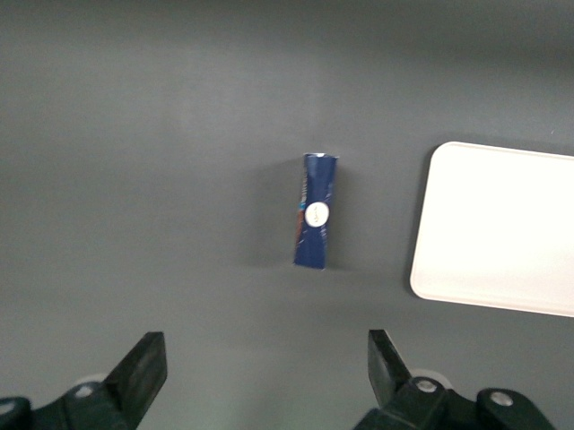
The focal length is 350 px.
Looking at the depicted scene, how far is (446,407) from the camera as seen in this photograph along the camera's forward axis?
0.097m

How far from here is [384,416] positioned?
0.085 metres

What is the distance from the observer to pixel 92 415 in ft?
0.296

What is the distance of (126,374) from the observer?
0.116 m

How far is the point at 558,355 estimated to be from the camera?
21.01 inches

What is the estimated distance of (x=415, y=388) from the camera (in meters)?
0.103

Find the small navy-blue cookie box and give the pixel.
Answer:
[316, 211]

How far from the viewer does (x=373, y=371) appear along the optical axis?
0.139 m
